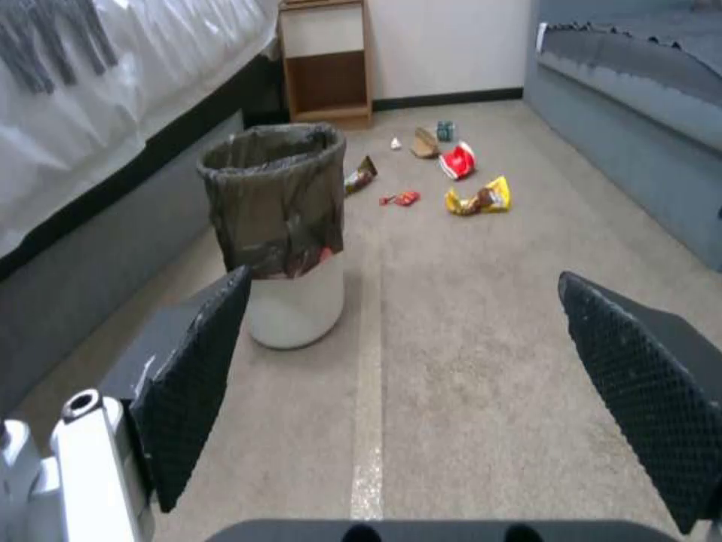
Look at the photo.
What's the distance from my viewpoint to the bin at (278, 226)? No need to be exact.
approx. 55 centimetres
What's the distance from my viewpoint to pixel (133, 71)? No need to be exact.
approx. 73 centimetres
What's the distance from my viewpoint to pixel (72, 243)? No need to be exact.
approx. 69 centimetres
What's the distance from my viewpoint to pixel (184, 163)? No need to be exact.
approx. 100 centimetres
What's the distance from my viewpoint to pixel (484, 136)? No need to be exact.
approx. 152 centimetres
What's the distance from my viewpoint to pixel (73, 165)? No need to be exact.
approx. 60 centimetres
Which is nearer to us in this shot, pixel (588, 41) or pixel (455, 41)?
pixel (588, 41)
